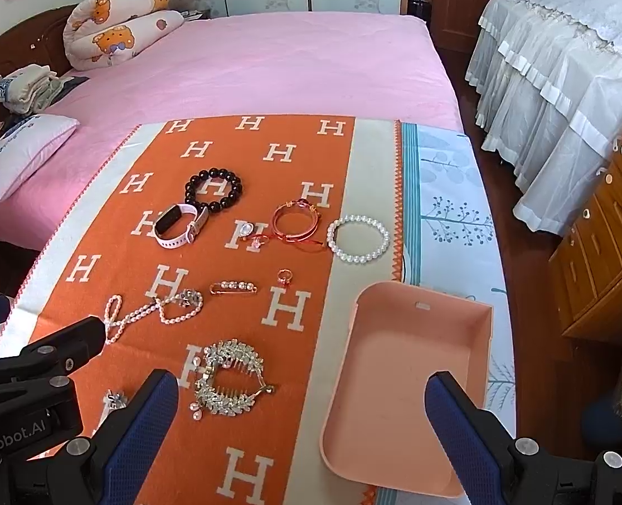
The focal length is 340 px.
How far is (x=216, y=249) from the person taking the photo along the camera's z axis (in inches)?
16.20

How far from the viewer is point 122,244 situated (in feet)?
1.411

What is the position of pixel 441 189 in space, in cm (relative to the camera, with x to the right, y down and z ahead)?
(18.9, -9.5, 46.9)

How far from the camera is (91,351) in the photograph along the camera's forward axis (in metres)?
0.130

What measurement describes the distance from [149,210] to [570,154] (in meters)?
1.309

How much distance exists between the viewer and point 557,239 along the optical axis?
1.279 meters

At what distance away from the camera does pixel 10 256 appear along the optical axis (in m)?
1.223

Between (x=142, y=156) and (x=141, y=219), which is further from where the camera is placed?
(x=142, y=156)

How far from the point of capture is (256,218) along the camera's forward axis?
441mm

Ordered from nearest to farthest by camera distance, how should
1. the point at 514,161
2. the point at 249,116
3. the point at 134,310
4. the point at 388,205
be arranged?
the point at 134,310 → the point at 388,205 → the point at 249,116 → the point at 514,161

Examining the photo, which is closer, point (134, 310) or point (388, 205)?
point (134, 310)

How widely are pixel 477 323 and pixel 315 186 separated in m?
0.281

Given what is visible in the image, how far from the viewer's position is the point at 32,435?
6.8 centimetres

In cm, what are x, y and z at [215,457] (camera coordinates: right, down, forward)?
(-8.7, 18.4, 26.1)

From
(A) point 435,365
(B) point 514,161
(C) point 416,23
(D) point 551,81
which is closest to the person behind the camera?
(A) point 435,365

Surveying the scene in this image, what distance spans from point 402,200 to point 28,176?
1120 millimetres

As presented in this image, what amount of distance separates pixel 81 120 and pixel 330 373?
1.321 metres

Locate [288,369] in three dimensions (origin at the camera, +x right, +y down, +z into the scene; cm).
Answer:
(-2.1, 11.2, 31.4)

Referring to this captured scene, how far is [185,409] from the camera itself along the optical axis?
290 millimetres

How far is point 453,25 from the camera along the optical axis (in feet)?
8.713

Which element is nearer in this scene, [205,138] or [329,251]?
[329,251]

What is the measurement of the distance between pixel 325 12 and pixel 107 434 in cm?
224.5

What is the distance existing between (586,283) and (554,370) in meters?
0.326
